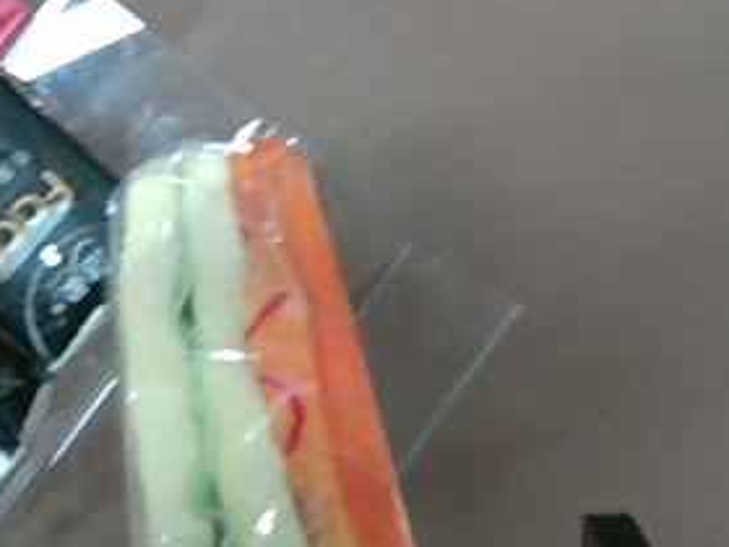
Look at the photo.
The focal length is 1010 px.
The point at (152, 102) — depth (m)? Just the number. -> 0.386
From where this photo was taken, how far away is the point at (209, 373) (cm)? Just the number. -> 20.0
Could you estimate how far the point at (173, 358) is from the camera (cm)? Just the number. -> 20.3
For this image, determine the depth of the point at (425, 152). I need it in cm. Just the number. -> 40.2
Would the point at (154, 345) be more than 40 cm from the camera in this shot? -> No
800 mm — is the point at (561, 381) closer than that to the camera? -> Yes
